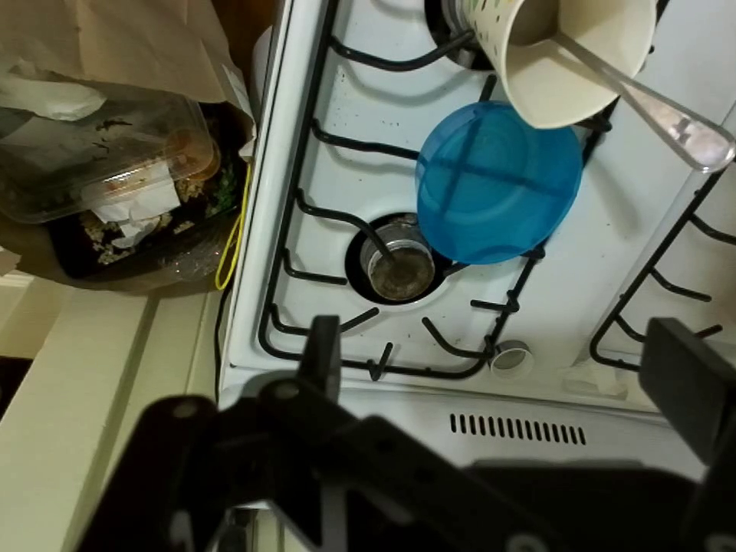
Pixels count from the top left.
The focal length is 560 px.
**Question:** What distance is point (259,299) from the camera at?
**Answer:** Along the camera's viewing axis, point (259,299) is 0.501 m out.

**Question:** Quick one: point (1,197) or point (596,197), which is farther out from the camera?
**Answer:** Between point (1,197) and point (596,197), the one that lies farther from the camera is point (1,197).

**Question:** So how far away from us is point (480,354) in this picture?
**Answer:** As far as I can tell, point (480,354) is 0.566 m from the camera.

**Question:** Does point (509,188) lie farther from the camera than point (50,162)?
**Answer:** No

